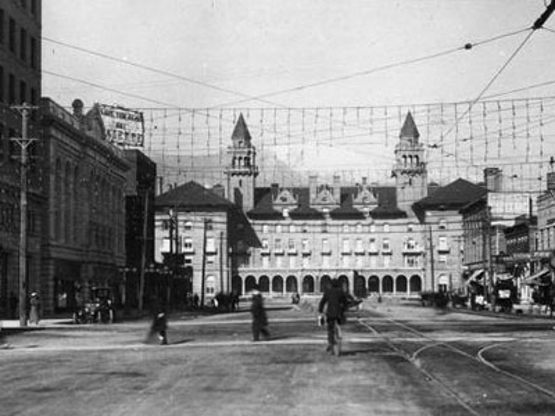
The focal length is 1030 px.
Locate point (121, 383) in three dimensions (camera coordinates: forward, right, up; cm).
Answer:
(1689, -258, -290)

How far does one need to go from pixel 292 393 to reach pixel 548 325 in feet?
96.1

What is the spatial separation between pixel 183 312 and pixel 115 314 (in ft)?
64.5

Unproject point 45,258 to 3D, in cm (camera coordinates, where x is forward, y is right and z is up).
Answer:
(6080, -1386, -302)

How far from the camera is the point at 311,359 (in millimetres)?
21648

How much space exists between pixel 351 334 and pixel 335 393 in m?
18.4

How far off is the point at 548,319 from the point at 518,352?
28.4 m

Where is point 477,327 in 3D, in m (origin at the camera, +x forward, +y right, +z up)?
(38.88, 7.53, -4.51)

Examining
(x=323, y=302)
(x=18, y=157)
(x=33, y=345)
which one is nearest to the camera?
(x=323, y=302)

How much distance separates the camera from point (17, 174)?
5631 centimetres

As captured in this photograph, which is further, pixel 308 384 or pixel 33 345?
pixel 33 345

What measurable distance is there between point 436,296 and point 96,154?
2838cm

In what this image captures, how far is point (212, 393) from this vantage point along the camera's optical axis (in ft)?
49.7

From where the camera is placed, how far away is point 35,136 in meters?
58.0

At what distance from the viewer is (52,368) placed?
67.5 feet

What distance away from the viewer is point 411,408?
13217 mm

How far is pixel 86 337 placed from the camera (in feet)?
114

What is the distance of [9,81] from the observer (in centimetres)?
5505

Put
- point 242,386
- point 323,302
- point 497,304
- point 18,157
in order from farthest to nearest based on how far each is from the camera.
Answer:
point 497,304, point 18,157, point 323,302, point 242,386

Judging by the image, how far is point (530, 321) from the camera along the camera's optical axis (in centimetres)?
4788

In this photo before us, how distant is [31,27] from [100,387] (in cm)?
4742

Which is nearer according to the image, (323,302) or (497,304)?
(323,302)

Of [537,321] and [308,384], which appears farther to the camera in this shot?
[537,321]
